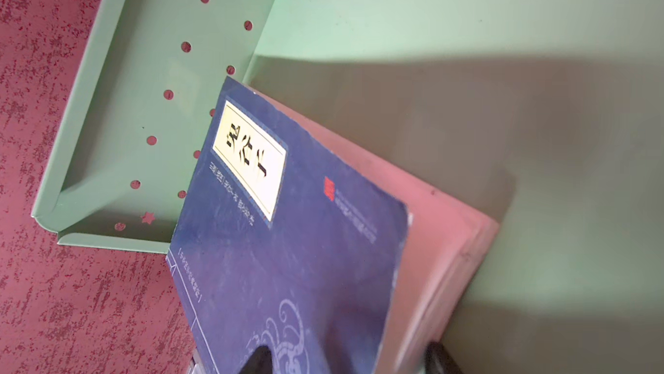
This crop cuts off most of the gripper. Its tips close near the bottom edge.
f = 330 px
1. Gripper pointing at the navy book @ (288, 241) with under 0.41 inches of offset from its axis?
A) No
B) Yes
A
